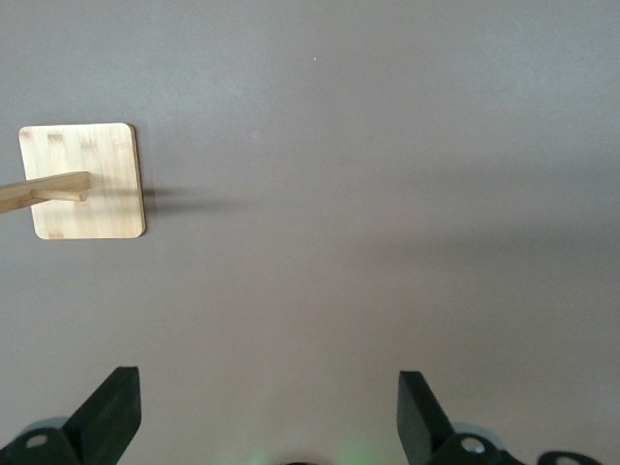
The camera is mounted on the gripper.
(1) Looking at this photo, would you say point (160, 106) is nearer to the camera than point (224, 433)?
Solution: Yes.
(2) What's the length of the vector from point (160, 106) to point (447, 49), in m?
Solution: Approximately 0.382 metres.
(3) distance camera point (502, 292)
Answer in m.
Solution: Approximately 0.635 metres.
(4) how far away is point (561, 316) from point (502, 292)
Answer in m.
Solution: Approximately 0.096 metres.
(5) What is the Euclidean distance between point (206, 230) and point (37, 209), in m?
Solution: Approximately 0.244 metres.
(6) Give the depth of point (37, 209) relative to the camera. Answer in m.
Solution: Approximately 0.612 metres.
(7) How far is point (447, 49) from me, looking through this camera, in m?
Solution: Approximately 0.559 metres.
